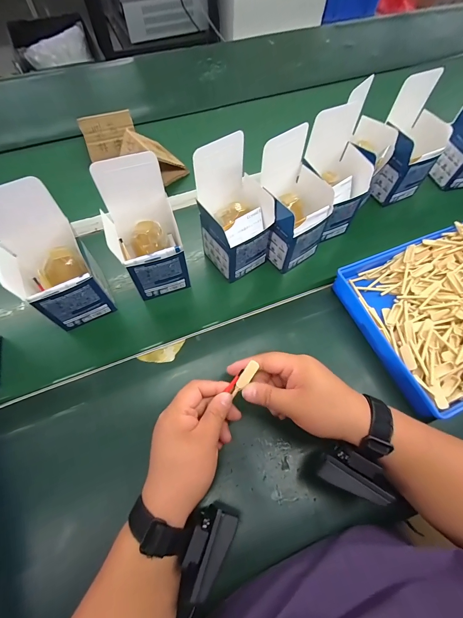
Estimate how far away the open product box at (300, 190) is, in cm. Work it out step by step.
Edge pixels: (290, 129), (304, 261)
Physical size ≈ 20.1 cm
Apparent size = sqrt((304 - 290)^2 + (261 - 129)^2) = 133 px
Focal length ≈ 280 px
Distance from the camera = focal length * physical size / apparent size = 280 * 20.1 / 133 = 42.3 cm
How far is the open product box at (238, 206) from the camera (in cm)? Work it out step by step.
Edge pixels: (227, 135), (245, 275)
Physical size ≈ 20.4 cm
Apparent size = sqrt((245 - 227)^2 + (275 - 135)^2) = 141 px
Distance from the camera = focal length * physical size / apparent size = 280 * 20.4 / 141 = 40.5 cm
